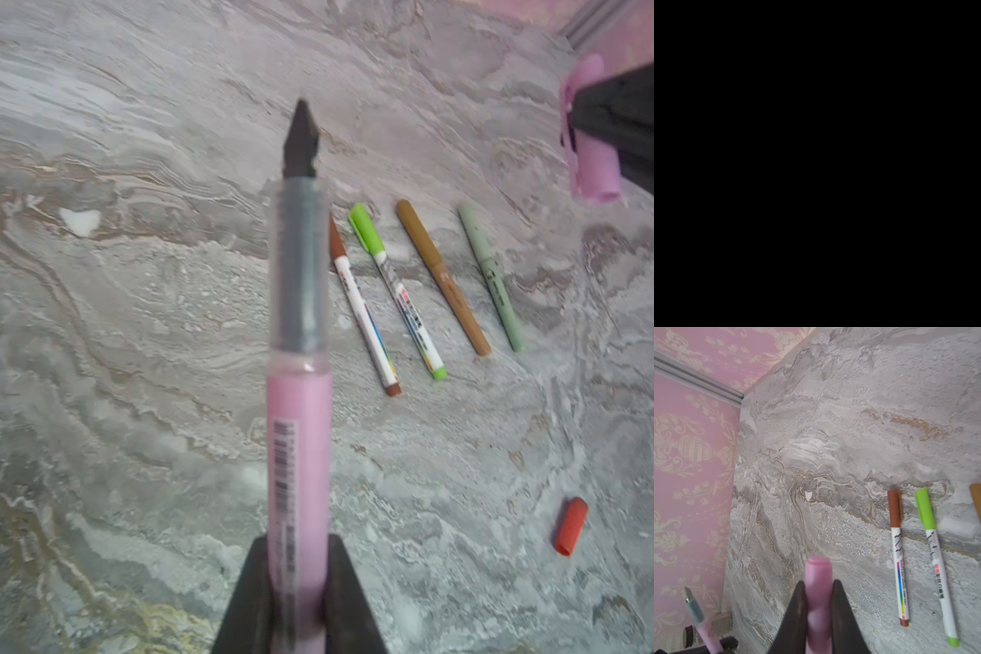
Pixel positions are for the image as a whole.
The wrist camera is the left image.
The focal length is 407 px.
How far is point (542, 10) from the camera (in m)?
0.627
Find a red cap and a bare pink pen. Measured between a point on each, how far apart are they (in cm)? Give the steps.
Red cap: pixel (570, 525), depth ≈ 29.6 cm
Bare pink pen: pixel (298, 432), depth ≈ 6.7 cm
Offset in the image plane ≈ 23.3 cm
Depth offset = 29.6 - 6.7 = 22.9 cm
Total distance = sqrt(offset in the image plane^2 + depth offset^2) = sqrt(23.3^2 + 22.9^2) = 32.7 cm
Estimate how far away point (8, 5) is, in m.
0.270
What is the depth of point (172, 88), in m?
0.301
